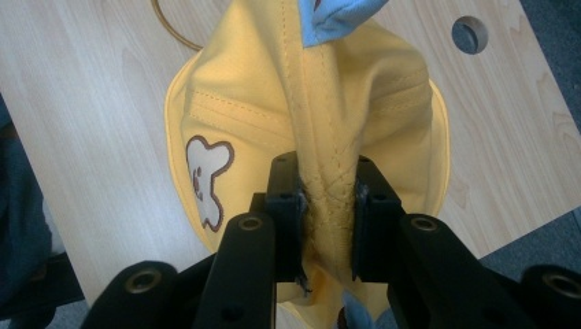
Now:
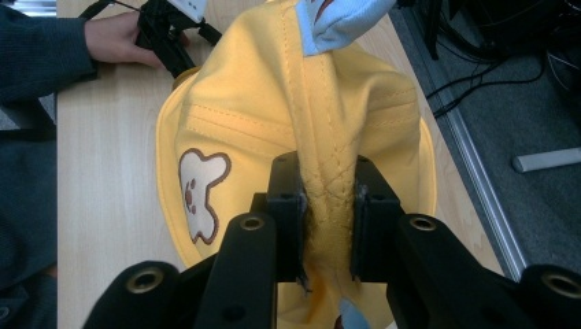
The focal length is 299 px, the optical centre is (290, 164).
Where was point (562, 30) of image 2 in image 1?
out of view
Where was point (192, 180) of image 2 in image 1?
moved
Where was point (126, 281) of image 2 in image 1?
on the gripper
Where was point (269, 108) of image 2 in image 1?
moved
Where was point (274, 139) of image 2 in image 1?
moved
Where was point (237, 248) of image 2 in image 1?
on the gripper
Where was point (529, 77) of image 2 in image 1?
out of view
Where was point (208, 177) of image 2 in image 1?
moved
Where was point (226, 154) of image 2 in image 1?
moved
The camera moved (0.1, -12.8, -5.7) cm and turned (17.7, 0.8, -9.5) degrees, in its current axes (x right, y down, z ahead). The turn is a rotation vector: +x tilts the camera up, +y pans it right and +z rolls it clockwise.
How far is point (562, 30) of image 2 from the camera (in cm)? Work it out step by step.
In image 1: out of view, so can't triangulate
Depth by eye ≈ 148.9 cm
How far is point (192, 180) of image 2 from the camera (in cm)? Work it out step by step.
In image 1: it moved, so can't triangulate
Depth by eye ≈ 13.3 cm
